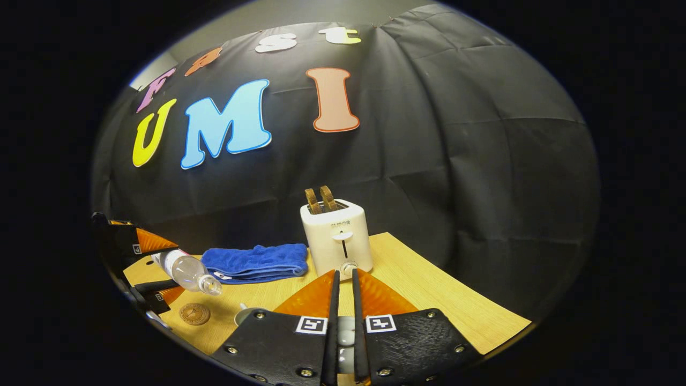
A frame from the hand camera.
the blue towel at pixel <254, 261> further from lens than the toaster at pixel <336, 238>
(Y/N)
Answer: Y
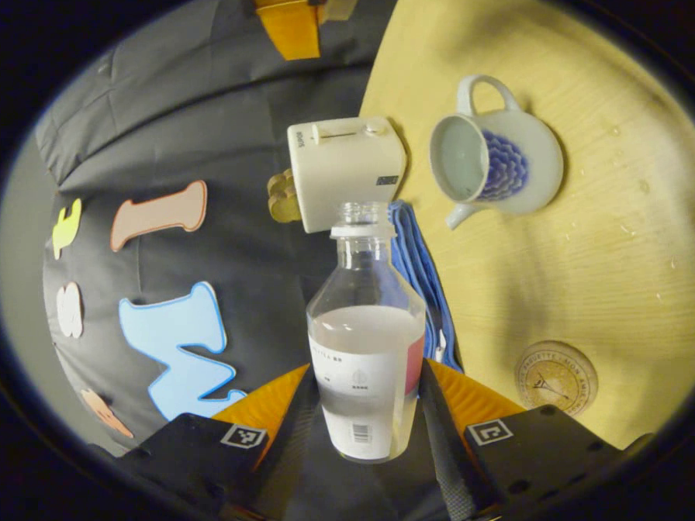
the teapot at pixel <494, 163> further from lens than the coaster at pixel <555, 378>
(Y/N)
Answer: N
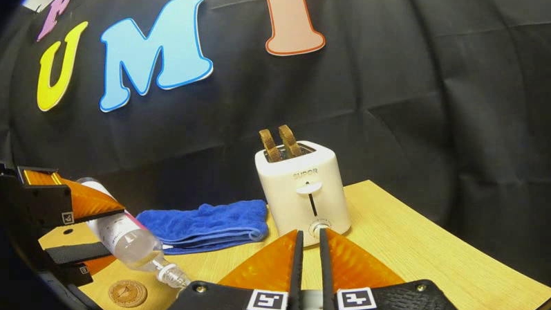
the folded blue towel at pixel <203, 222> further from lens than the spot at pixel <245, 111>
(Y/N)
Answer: N
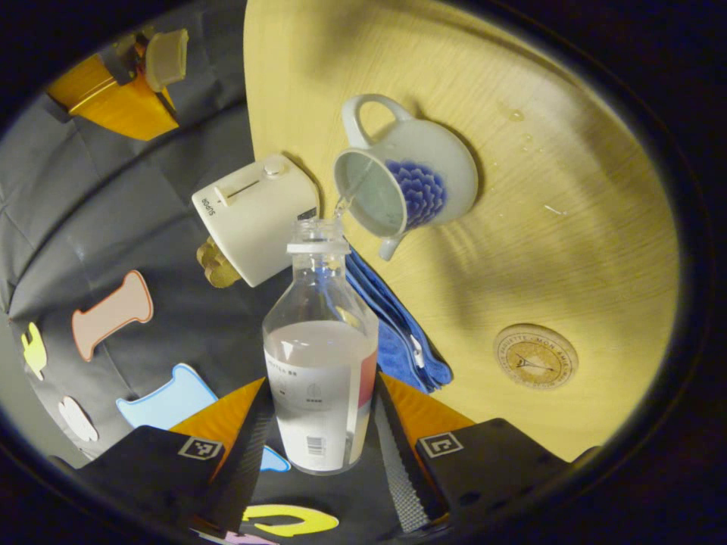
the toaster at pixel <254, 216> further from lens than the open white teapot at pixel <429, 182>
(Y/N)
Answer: Y
